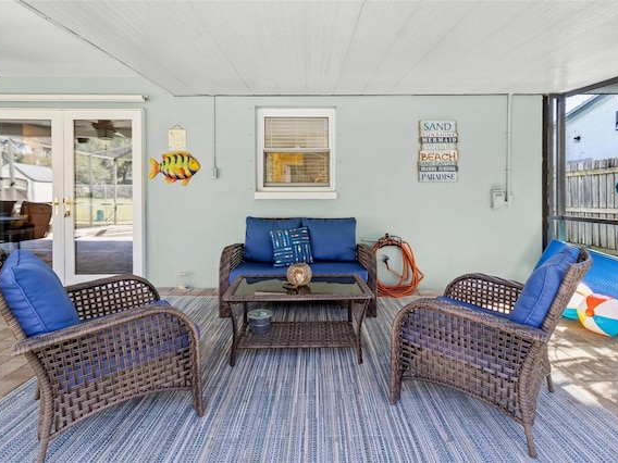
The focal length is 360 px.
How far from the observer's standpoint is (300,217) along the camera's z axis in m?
4.48

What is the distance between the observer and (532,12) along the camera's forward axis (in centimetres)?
243

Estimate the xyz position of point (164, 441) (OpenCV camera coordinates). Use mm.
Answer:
(-683, 1000, 1728)

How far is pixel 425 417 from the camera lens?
1891 mm

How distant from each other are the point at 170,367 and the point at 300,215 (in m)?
2.87

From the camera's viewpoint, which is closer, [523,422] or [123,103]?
[523,422]

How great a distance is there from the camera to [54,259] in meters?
4.52

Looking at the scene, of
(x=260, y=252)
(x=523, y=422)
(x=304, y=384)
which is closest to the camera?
(x=523, y=422)

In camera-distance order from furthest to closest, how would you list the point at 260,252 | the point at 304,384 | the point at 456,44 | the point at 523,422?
the point at 260,252 → the point at 456,44 → the point at 304,384 → the point at 523,422

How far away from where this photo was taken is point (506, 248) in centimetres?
451

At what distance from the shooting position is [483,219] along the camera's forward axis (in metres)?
4.49

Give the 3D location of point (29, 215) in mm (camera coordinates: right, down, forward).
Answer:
(-3462, -195, 4551)

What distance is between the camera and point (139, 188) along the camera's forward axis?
176 inches

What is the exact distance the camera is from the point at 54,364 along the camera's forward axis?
161 cm

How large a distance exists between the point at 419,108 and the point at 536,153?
1.57 m

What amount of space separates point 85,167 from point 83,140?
1.09 feet

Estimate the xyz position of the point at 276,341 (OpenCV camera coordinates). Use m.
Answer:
(-0.22, 0.78, 2.55)

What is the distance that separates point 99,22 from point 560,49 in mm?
3668

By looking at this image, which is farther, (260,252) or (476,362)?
(260,252)

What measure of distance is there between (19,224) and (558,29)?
5.97 meters

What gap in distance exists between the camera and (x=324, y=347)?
2.51 metres

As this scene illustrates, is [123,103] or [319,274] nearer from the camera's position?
[319,274]

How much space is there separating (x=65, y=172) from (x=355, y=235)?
3.59m
